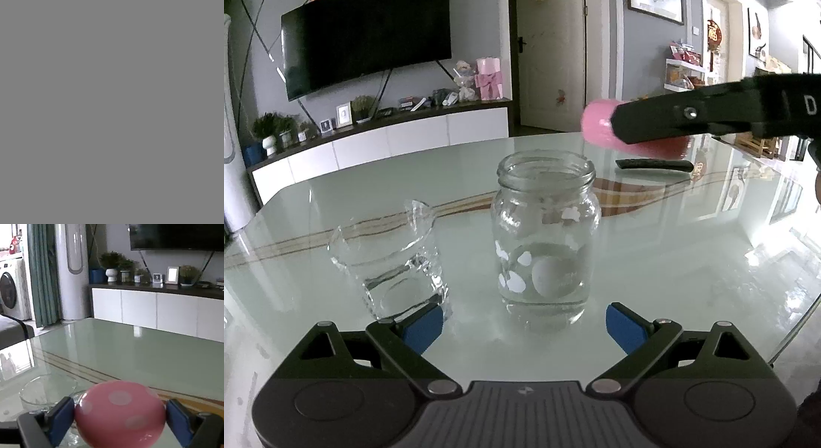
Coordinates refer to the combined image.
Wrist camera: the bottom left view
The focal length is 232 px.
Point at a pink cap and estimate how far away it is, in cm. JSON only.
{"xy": [119, 420], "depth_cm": 11.5}
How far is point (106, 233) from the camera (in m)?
2.366
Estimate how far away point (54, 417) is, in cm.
10.4
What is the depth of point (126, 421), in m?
0.114
